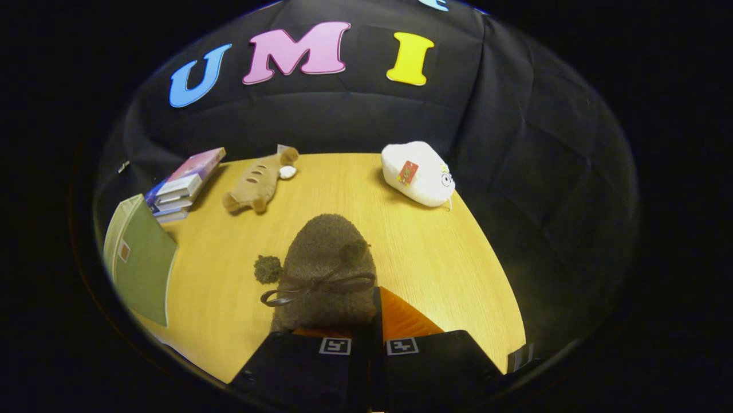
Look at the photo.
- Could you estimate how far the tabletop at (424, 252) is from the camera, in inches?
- 13.0 inches.
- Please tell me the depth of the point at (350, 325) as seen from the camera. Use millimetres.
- 90 millimetres.
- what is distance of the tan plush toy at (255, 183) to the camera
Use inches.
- 14.2 inches.
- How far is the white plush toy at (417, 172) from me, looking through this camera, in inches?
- 13.7 inches.
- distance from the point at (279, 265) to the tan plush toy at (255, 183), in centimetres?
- 22.7 centimetres.
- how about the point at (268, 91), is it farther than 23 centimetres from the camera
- Yes.
